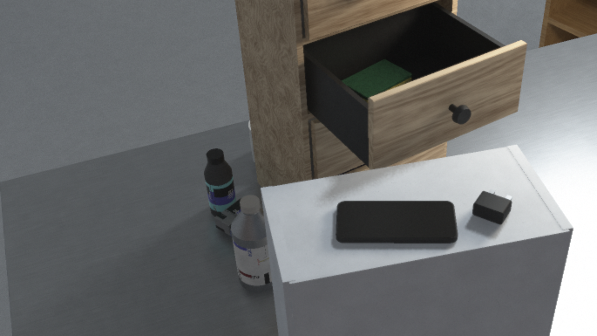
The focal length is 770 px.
Distance of the phone at (396, 222) from the lens? (Unit: inches) Just the number. -> 35.6
Distance of the sponge at (377, 79) from the lens? (Unit: inches) Just the number. -> 46.0
Distance of the plug at (492, 207) from the lens? (Unit: inches) Just the number. -> 35.3
Distance of the bottle at (251, 246) from the lens? (Unit: inches) Just the number. -> 46.7
Distance of point (536, 330) from the lens? (Unit: inches) Just the number. -> 39.0
Distance of point (389, 53) from the lens? (Unit: inches) Just the number. -> 48.3
What's the distance to point (232, 206) from the camera position? (Unit: inches) Just the number. -> 54.3
